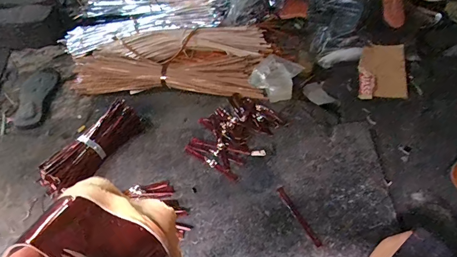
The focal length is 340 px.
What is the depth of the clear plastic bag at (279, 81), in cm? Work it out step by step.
Edge pixels: (249, 75), (292, 94)
Actual span ≈ 12.5 cm
Span in pixels = √((292 − 249)² + (94 − 75)²) = 47 px
Depth = focal length × actual span ÷ span in pixels = 340 × 12.5 ÷ 47 = 90.4 cm
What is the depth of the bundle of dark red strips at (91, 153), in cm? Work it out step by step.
Edge pixels: (46, 187), (135, 111)
Actual span ≈ 26.7 cm
Span in pixels = √((135 − 46)² + (187 − 111)²) = 117 px
Depth = focal length × actual span ÷ span in pixels = 340 × 26.7 ÷ 117 = 77.6 cm
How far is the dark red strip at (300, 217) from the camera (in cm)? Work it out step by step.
Edge pixels: (278, 187), (319, 247)
Actual span ≈ 14.5 cm
Span in pixels = √((319 − 278)² + (247 − 187)²) = 73 px
Depth = focal length × actual span ÷ span in pixels = 340 × 14.5 ÷ 73 = 67.5 cm
